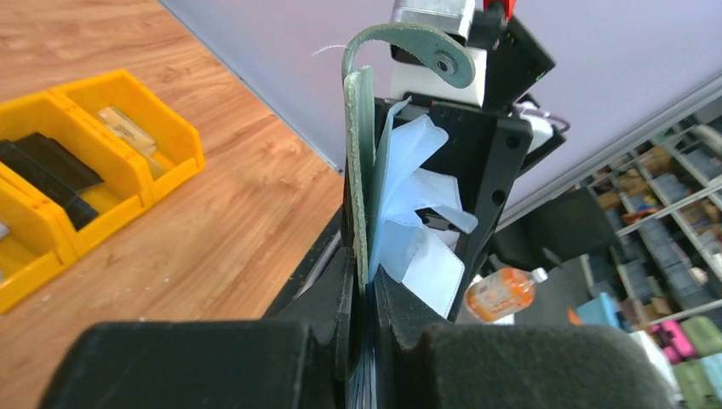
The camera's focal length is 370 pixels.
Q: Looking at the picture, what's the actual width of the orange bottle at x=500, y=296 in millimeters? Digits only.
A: 108
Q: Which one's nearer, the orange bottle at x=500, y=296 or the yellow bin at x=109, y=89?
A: yellow bin
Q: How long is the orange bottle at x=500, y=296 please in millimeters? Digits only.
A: 211
